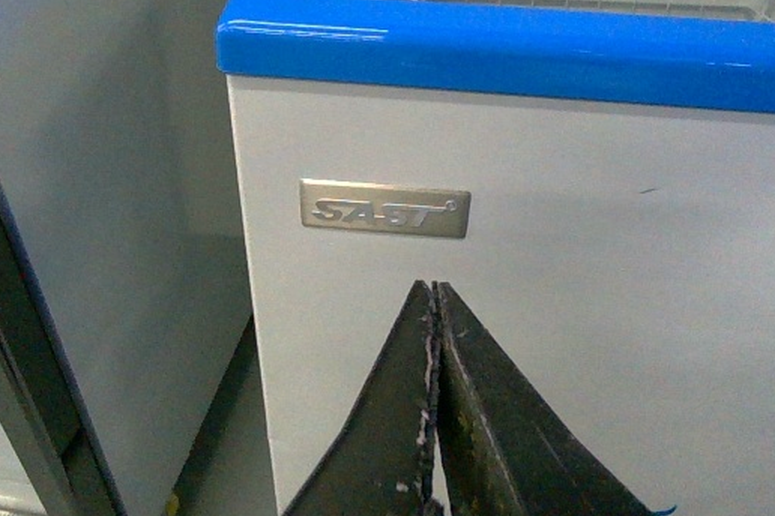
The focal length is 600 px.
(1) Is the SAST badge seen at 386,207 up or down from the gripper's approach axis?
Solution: down
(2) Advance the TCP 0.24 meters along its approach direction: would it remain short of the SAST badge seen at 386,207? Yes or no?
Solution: no
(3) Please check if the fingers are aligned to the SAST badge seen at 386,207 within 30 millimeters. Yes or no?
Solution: no
